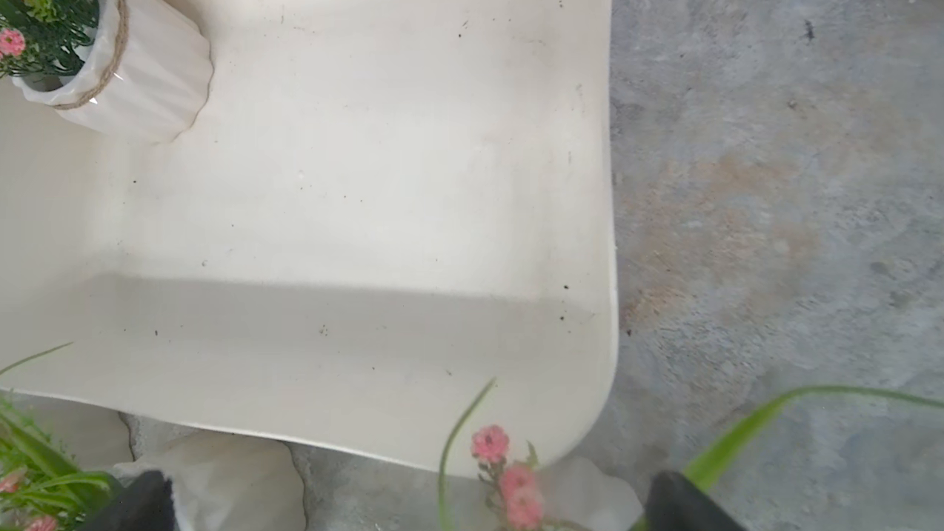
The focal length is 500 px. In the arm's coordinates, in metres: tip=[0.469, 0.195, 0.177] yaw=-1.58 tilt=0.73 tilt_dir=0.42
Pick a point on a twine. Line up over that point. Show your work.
Twine: at (124, 18)
Going straight down, the gripper lands at: (478, 444)
Gap right in the image ≈ -0.208 m
Gap up in the image ≈ 0.183 m
Image right, in the arm's axes = (cos(yaw), sin(yaw)) = (cos(-1.58), sin(-1.58)) = (-0.009, -1.000)
Image up, in the arm's axes = (-sin(yaw), cos(yaw)) = (1.000, -0.009)
Move = gap right × image right + gap up × image up = -0.208 × (-0.009, -1.000) + 0.183 × (1.000, -0.009) = (0.185, 0.206) m
Target = tip + move = (0.469, 0.195) + (0.185, 0.206) = (0.654, 0.401) m
Length of the move = √(0.185² + 0.206²) = 0.277 m
Lined up before the move (within 0.02 m)? 0.277 ≥ 0.02, so no
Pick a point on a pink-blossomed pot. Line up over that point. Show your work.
Pink-blossomed pot: at (138, 89)
Going straight down, the gripper lands at: (478, 444)
Gap right in the image ≈ -0.220 m
Gap up in the image ≈ 0.155 m
Image right, in the arm's axes = (cos(yaw), sin(yaw)) = (cos(-1.58), sin(-1.58)) = (-0.009, -1.000)
Image up, in the arm's axes = (-sin(yaw), cos(yaw)) = (1.000, -0.009)
Move = gap right × image right + gap up × image up = -0.220 × (-0.009, -1.000) + 0.155 × (1.000, -0.009) = (0.157, 0.219) m
Target = tip + move = (0.469, 0.195) + (0.157, 0.219) = (0.626, 0.414) m
Length of the move = √(0.157² + 0.219²) = 0.269 m
Lined up before the move (within 0.02 m)? 0.269 ≥ 0.02, so no
